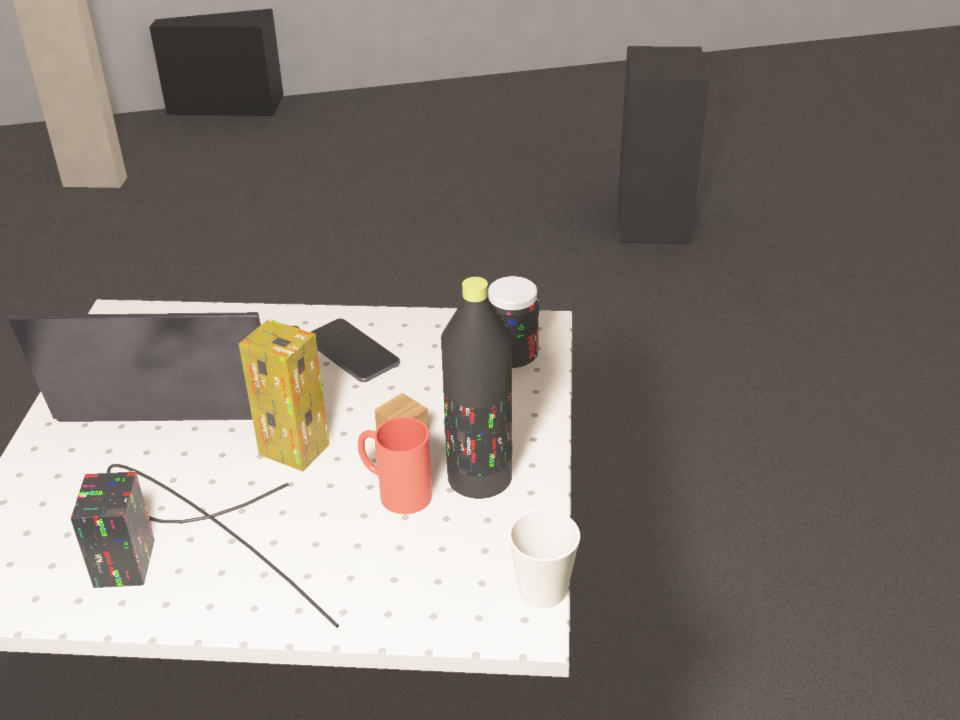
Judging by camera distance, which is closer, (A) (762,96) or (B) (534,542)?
(B) (534,542)

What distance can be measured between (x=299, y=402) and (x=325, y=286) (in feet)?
6.704

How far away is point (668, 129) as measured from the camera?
134.55 inches

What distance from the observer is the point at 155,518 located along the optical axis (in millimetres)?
1472

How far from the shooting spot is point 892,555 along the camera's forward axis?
2.562 metres

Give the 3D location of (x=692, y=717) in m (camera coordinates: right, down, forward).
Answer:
(0.419, 0.705, 2.229)

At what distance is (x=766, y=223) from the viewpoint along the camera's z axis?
3753 mm

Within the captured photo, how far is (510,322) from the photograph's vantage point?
1667mm

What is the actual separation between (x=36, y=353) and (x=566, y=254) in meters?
2.287

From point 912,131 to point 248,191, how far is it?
2487 mm

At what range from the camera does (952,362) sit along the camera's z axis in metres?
3.130

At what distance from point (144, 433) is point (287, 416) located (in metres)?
0.259

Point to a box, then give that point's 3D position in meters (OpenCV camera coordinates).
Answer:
(285,393), at (-0.253, 0.044, 1.469)

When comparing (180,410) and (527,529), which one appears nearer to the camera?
(527,529)

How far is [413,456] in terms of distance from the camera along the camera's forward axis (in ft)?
4.663

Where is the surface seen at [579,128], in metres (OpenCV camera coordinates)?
(0.383, -0.891, 4.352)

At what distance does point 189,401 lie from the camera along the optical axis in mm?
1606

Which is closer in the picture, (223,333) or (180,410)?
(223,333)
